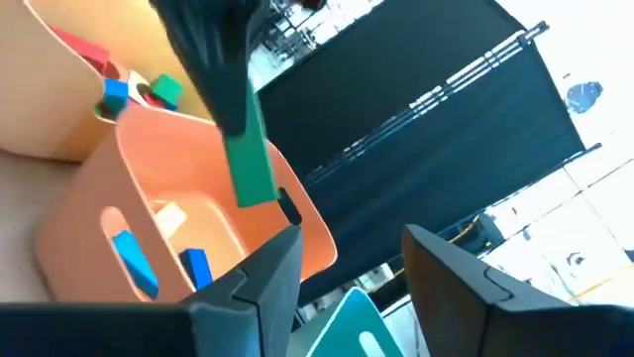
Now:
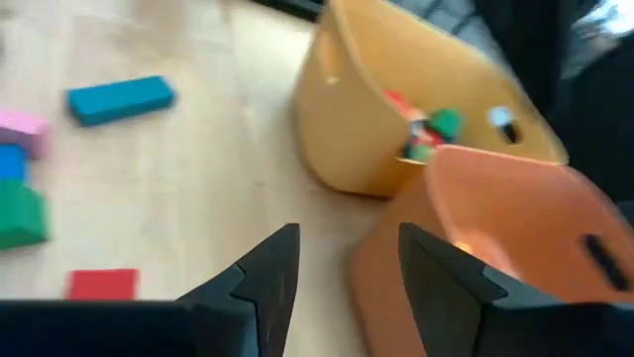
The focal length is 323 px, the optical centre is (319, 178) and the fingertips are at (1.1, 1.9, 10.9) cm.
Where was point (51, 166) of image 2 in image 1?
out of view
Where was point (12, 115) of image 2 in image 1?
out of view
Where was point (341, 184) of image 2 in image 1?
[19, 148]
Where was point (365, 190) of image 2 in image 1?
[55, 155]
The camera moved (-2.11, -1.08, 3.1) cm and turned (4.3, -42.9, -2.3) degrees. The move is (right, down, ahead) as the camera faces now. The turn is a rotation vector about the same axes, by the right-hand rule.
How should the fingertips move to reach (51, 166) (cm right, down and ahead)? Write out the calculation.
Same point in image 1: out of view, so can't triangulate
Estimated depth ≈ 20.2 cm
Right of the camera ≈ -17.0 cm
Down from the camera ≈ -0.8 cm
Offset = (right, down, depth) − fingertips = (-17.0, -0.8, 20.2) − (1.1, 1.9, 10.9) = (-18.1, -2.7, 9.3) cm
Between the fingers? no
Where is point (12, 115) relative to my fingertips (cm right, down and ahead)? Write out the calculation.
Same point in image 1: out of view, so can't triangulate
Estimated depth ≈ 18.3 cm
Right of the camera ≈ -17.6 cm
Down from the camera ≈ -3.6 cm
Offset = (right, down, depth) − fingertips = (-17.6, -3.6, 18.3) − (1.1, 1.9, 10.9) = (-18.7, -5.5, 7.4) cm
Between the fingers? no
